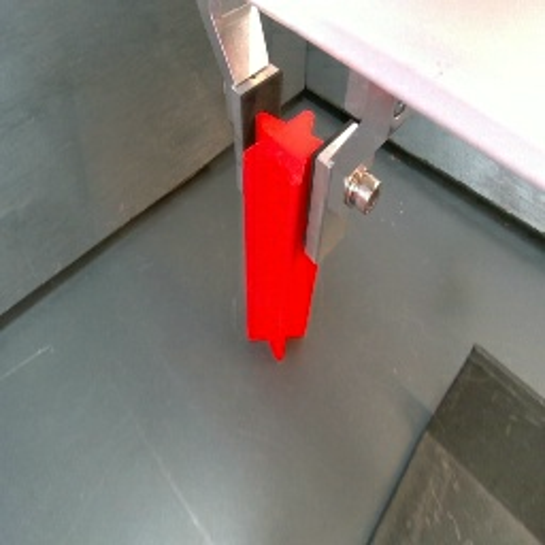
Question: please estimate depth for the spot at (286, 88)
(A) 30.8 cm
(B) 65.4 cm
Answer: A

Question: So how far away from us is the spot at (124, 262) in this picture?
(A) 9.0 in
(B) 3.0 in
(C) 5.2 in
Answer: A

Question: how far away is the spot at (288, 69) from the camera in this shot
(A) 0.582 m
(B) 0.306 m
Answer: B

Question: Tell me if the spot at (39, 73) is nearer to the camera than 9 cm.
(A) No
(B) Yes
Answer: A

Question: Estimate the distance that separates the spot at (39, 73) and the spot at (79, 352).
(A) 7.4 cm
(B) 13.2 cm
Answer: B

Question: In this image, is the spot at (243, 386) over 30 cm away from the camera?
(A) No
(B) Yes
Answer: A

